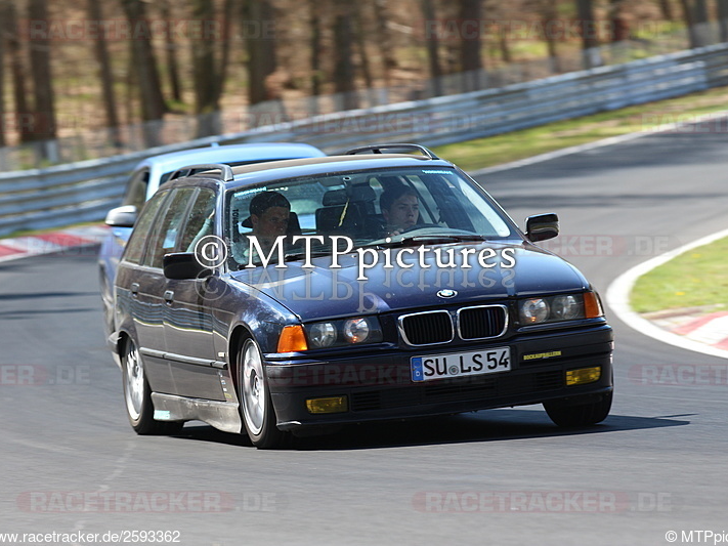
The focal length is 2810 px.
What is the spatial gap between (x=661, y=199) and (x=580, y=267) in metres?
9.23

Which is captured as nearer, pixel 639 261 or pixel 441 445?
pixel 441 445

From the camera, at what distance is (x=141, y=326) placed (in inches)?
675

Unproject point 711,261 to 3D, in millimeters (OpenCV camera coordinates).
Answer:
(3443, -112, 27883)

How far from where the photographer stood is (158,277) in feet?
55.1

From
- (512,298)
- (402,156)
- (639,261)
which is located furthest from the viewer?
(639,261)

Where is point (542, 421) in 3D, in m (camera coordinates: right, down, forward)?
(0.97, 0.81, 15.33)

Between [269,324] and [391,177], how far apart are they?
8.45 ft

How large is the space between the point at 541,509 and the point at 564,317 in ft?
12.0

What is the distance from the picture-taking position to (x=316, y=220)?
600 inches

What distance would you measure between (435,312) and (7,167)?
35.2m

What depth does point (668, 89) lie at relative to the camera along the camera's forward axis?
2368 inches

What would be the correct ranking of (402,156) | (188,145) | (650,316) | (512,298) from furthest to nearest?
(188,145) > (650,316) > (402,156) > (512,298)

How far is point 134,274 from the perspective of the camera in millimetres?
17793

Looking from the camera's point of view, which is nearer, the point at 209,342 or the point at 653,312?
the point at 209,342

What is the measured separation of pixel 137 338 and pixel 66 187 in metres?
29.7

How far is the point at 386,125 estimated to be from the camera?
5378cm

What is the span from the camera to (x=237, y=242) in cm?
1527

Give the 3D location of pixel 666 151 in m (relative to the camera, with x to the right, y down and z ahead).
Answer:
(5.10, -2.06, 47.48)

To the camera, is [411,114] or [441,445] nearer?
[441,445]

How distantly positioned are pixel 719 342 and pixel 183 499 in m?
9.09

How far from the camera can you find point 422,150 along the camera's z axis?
17.2 meters

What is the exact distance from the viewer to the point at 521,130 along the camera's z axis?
5713 cm
